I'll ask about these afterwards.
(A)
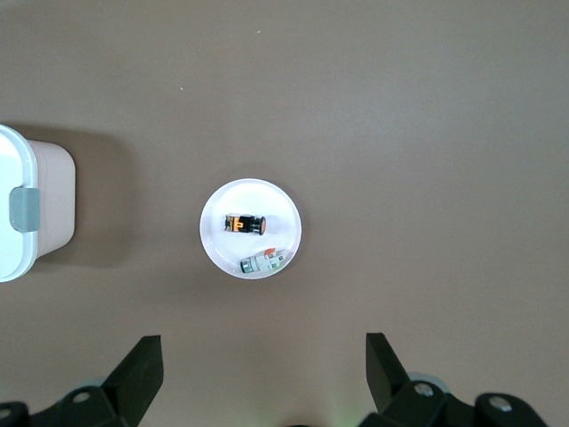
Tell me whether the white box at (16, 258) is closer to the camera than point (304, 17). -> yes
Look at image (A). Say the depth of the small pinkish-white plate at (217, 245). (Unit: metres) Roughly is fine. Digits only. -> 0.65
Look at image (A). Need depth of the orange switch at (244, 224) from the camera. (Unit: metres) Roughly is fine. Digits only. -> 0.61
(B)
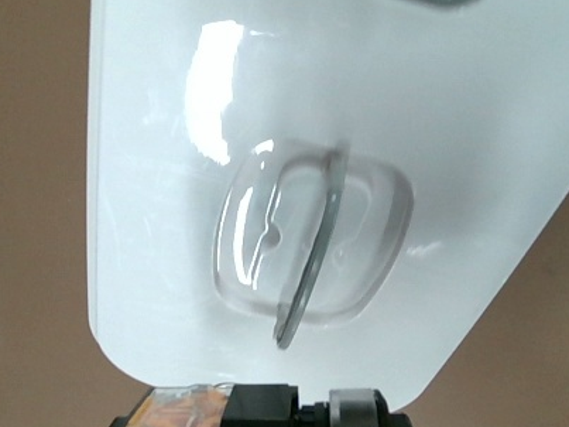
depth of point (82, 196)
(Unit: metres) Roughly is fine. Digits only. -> 0.48
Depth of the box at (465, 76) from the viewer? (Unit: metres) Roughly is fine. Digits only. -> 0.23
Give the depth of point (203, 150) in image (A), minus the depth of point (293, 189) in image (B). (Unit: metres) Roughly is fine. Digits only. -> 0.36
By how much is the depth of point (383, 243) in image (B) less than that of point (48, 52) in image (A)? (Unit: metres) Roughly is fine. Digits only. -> 0.33
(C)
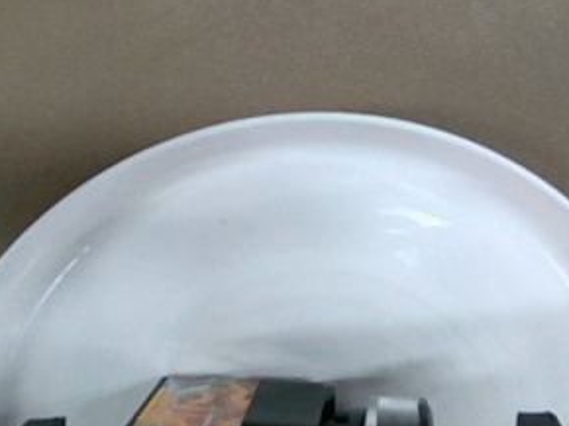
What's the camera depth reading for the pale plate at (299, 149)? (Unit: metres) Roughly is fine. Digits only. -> 0.18
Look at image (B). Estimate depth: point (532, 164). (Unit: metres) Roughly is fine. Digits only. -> 0.26
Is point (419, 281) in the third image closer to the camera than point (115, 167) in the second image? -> yes
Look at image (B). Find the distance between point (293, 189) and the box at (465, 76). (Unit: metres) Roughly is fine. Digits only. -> 0.10
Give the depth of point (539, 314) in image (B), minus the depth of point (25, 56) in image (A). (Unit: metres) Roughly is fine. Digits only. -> -0.08
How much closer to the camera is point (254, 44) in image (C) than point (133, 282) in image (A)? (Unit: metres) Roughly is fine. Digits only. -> 0.49
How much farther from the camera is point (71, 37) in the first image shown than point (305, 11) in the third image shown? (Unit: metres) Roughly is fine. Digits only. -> 0.44
